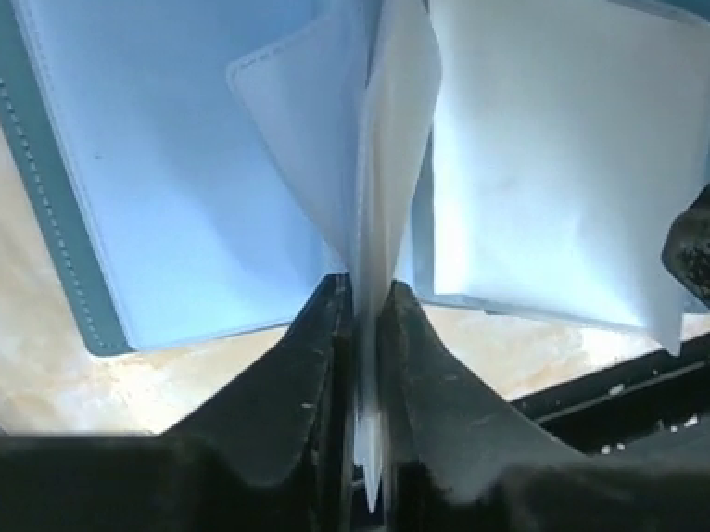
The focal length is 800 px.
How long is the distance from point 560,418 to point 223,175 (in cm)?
15.7

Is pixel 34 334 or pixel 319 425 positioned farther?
pixel 34 334

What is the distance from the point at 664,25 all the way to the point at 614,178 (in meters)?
0.032

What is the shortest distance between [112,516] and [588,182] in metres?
0.142

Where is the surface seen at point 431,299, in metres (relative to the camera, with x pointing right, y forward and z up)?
(0.018, 0.190, -0.008)

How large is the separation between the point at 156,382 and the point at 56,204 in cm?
6.7

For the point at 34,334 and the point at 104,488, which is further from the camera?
the point at 34,334

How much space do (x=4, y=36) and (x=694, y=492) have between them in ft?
0.483

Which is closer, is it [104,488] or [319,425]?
[104,488]

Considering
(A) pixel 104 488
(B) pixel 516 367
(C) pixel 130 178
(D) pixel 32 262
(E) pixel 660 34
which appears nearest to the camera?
(A) pixel 104 488

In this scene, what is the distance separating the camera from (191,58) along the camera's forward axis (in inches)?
5.99

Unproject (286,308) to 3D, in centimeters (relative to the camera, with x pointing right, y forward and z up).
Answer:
(-1.6, 19.2, -1.0)

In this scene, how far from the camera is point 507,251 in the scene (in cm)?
17.6

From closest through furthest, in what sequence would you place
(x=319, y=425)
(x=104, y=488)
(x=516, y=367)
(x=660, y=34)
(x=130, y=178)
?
(x=104, y=488), (x=319, y=425), (x=660, y=34), (x=130, y=178), (x=516, y=367)

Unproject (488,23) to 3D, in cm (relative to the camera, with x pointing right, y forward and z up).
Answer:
(2.5, 14.5, 4.5)

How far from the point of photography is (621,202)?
160 millimetres

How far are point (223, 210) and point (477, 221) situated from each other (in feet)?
0.179

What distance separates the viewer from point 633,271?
6.72 inches

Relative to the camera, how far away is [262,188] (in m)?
0.170

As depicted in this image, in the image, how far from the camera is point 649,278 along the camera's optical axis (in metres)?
0.170

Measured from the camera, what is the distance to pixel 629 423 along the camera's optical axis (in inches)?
10.65

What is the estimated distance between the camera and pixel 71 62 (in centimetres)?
14.9

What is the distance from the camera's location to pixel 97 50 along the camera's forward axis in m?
0.148
